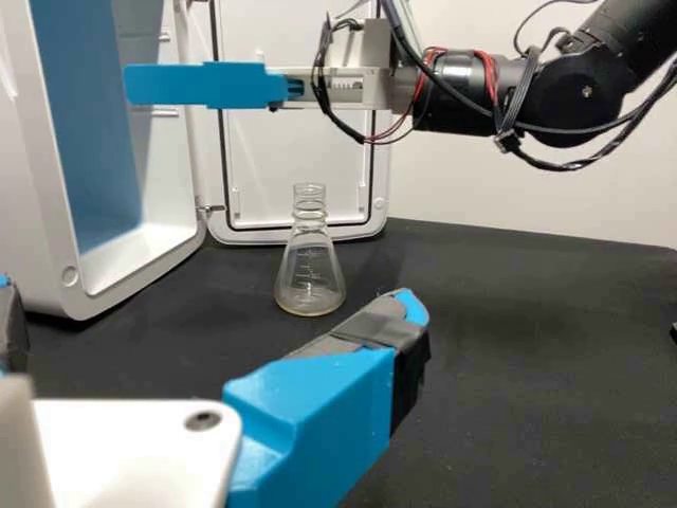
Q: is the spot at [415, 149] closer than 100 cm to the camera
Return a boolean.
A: true
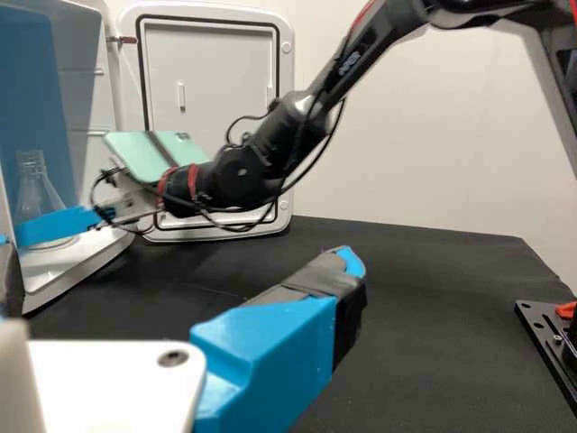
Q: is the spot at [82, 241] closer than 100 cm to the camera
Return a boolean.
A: true
